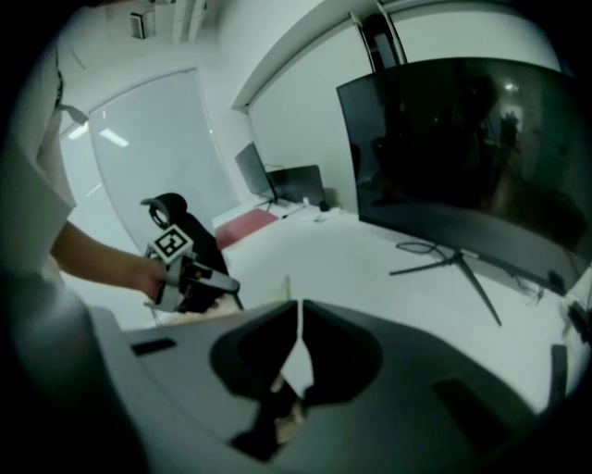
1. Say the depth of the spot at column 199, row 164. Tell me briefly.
Depth: 43.8 inches.
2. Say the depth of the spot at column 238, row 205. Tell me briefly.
Depth: 57.0 inches.
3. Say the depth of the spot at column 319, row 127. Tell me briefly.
Depth: 27.8 inches.
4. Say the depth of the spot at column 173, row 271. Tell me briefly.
Depth: 7.4 inches.
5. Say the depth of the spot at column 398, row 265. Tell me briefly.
Depth: 13.8 inches.
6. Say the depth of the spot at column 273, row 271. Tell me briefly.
Depth: 18.3 inches.
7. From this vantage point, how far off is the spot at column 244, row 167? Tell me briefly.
About 38.3 inches from the camera.
